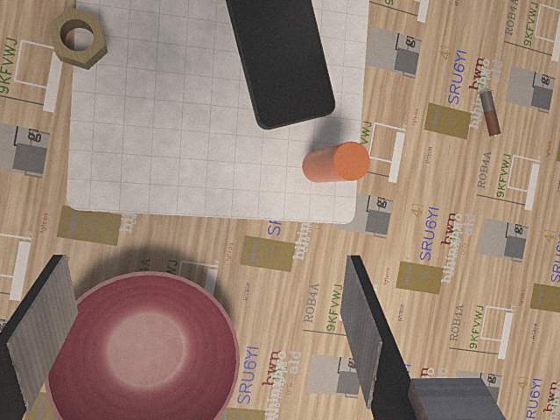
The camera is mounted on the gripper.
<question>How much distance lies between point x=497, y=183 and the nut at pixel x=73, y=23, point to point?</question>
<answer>42.3 centimeters</answer>
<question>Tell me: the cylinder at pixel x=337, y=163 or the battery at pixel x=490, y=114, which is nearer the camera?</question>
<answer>the cylinder</answer>
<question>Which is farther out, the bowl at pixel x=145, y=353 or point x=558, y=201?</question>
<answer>point x=558, y=201</answer>
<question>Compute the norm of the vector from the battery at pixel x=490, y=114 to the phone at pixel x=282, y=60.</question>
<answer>21.7 centimeters</answer>
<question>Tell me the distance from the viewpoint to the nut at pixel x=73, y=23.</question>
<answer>35.7 centimeters</answer>
